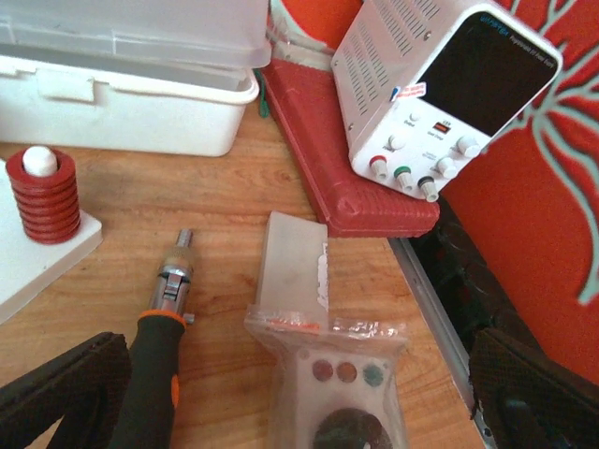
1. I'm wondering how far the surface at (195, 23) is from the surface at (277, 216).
Roughly 14.6 centimeters.
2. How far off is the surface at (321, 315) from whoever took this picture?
The surface at (321, 315) sits about 23.9 centimeters away.
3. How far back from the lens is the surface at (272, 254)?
Approximately 26.2 centimeters.
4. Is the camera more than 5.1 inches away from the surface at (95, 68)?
Yep
